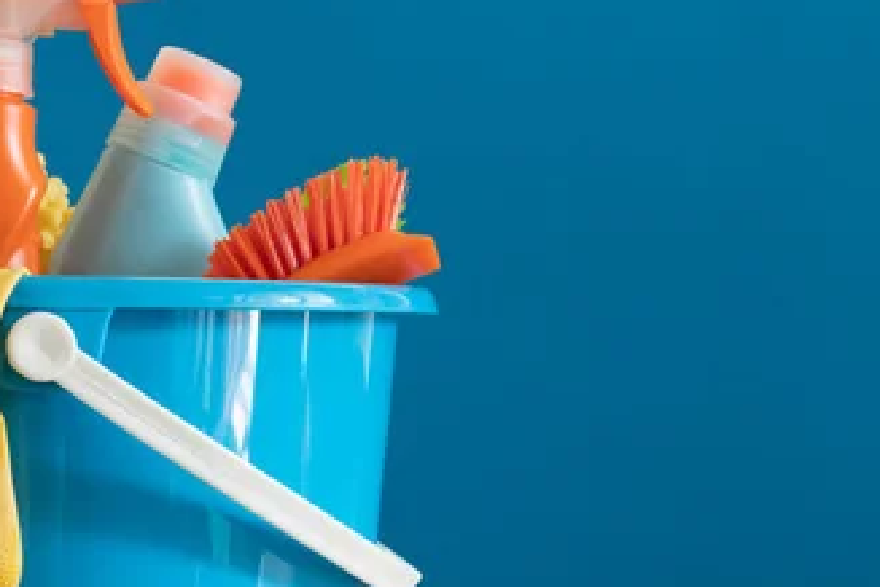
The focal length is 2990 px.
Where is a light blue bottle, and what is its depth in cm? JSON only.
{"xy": [157, 179], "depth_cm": 112.7}
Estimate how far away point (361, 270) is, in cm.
110.6
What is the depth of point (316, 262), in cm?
110.1
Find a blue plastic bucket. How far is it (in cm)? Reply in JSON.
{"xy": [122, 585], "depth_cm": 105.0}
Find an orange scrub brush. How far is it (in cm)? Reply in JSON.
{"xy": [332, 232], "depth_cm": 110.4}
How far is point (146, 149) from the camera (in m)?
1.127
